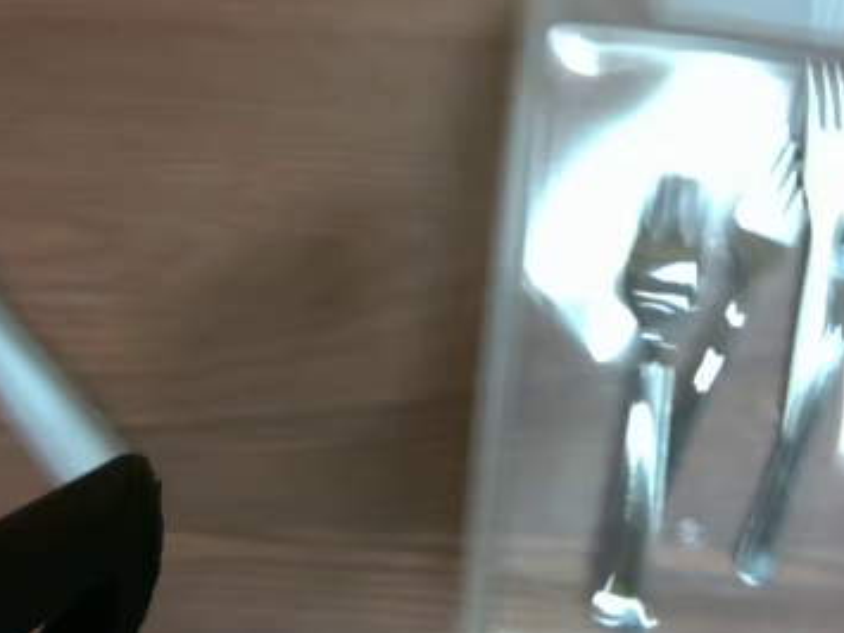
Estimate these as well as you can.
The depth at the metal fork seen at (662,270) is 32.7 cm.
The white plastic fork seen at (838,134) lies ahead of the gripper tips, along the gripper axis, by 24.2 cm.
Laterally, the metal fork seen at (662,270) lies away from the gripper tips by 5.7 cm to the right.
